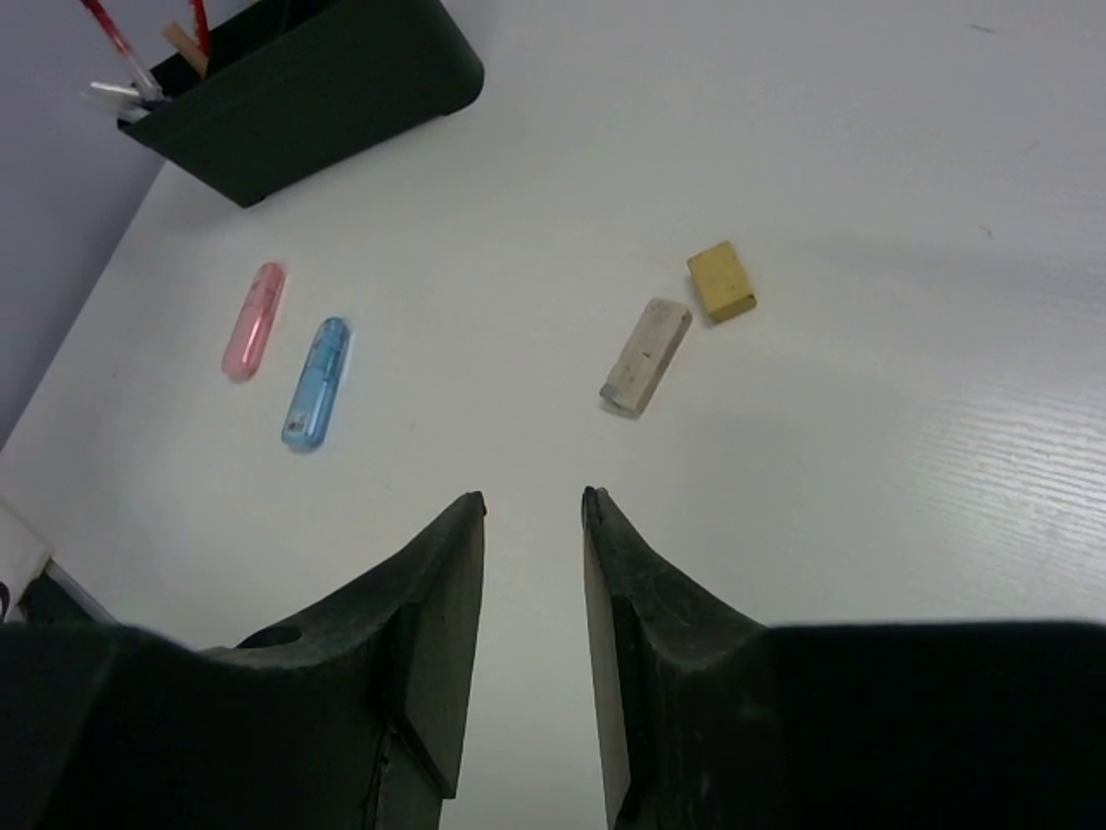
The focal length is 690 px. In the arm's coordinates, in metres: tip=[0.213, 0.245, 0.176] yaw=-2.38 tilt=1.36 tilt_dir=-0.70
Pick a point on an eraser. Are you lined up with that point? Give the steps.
Eraser: at (650, 346)
Where the gripper would land, going straight down: (722, 617)
Error right in the image ≈ -0.014 m
Error up in the image ≈ 0.121 m
Image right, in the arm's axes = (cos(yaw), sin(yaw)) = (cos(-2.38), sin(-2.38)) = (-0.724, -0.690)
Image up, in the arm's axes = (-sin(yaw), cos(yaw)) = (0.690, -0.724)
Move = error right × image right + error up × image up = -0.014 × (-0.724, -0.690) + 0.121 × (0.690, -0.724) = (0.094, -0.078) m
Goal = tip + move = (0.213, 0.245) + (0.094, -0.078) = (0.307, 0.167) m
Distance to move = √(0.094² + (-0.078)²) = 0.122 m
Lined up (within 0.02 m)? 0.122 ≥ 0.02, so no
